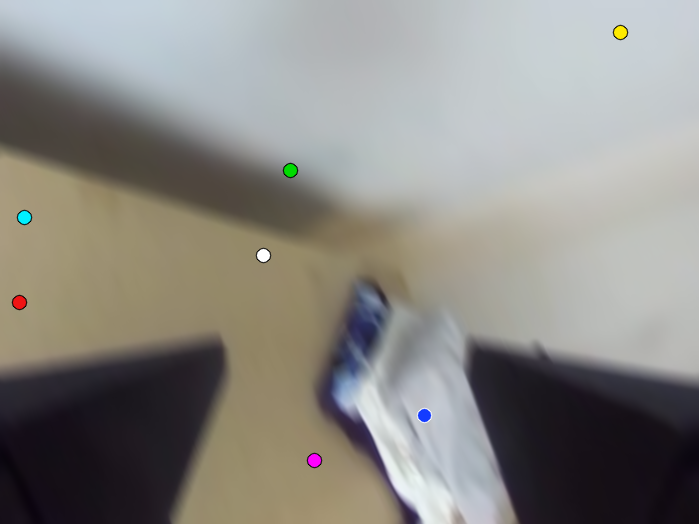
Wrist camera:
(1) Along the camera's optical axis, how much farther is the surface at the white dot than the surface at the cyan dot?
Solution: 24.1cm
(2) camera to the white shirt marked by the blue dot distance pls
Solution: 55.2cm
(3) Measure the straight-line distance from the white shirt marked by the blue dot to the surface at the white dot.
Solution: 27.8cm
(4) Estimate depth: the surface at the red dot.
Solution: 25.5cm
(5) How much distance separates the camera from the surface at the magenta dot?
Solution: 47.9cm
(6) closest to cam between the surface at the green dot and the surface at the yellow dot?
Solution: the surface at the yellow dot
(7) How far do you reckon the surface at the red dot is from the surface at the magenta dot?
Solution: 34.8cm
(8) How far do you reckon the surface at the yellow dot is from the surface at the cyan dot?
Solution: 74.3cm
